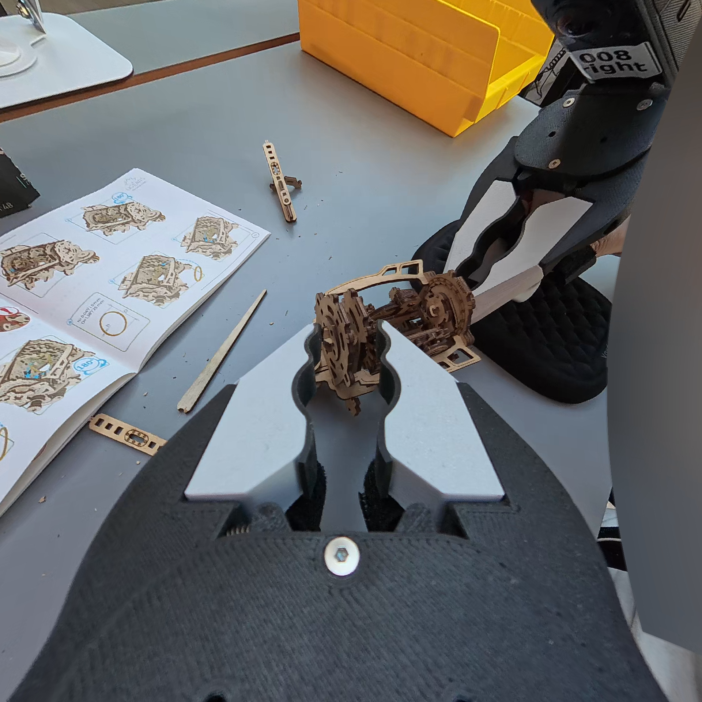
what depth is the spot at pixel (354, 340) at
Maybe 14.7cm.

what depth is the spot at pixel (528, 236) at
Maybe 17.9cm.

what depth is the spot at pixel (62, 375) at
Maybe 16.8cm.

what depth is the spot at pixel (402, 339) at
Maybe 11.7cm.

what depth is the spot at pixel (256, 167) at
Maybe 29.5cm.

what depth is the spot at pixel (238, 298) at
Maybe 22.5cm.

